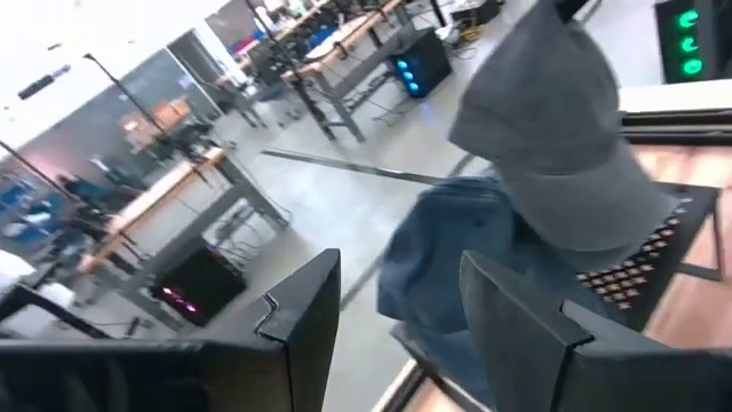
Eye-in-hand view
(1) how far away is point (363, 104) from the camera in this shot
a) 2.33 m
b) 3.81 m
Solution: b)
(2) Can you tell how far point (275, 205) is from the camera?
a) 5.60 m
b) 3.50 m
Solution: b)
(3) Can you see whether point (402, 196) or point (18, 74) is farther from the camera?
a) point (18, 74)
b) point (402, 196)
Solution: a)
